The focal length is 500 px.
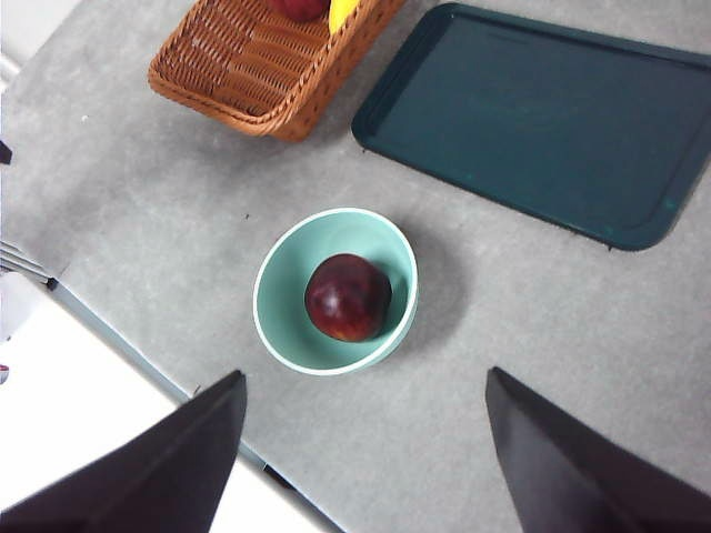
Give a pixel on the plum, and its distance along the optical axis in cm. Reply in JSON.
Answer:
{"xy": [348, 297], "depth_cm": 33.1}

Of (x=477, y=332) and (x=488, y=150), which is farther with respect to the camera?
(x=488, y=150)

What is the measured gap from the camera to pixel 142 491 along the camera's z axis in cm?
7.7

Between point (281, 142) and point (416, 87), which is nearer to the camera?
point (416, 87)

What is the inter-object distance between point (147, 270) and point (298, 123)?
19.9 centimetres

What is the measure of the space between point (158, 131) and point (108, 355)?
0.809ft

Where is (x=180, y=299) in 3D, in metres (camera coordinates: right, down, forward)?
(-0.165, 0.031, 0.449)

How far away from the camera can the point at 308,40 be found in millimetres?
507

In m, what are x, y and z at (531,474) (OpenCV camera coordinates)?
(0.032, 0.040, 0.095)

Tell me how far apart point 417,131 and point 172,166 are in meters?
0.26

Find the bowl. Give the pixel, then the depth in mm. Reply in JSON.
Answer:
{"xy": [279, 323], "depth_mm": 368}

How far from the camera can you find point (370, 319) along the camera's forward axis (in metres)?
0.34

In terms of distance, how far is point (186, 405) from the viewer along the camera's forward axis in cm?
10.2

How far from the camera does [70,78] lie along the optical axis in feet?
2.12

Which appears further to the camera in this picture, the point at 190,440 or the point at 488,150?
the point at 488,150

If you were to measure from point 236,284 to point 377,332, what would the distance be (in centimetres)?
14.8

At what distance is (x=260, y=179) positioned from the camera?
0.47m

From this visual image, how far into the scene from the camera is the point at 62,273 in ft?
1.68

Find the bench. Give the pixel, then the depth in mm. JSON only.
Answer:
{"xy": [533, 333], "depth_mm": 336}

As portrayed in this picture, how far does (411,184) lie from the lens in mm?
413
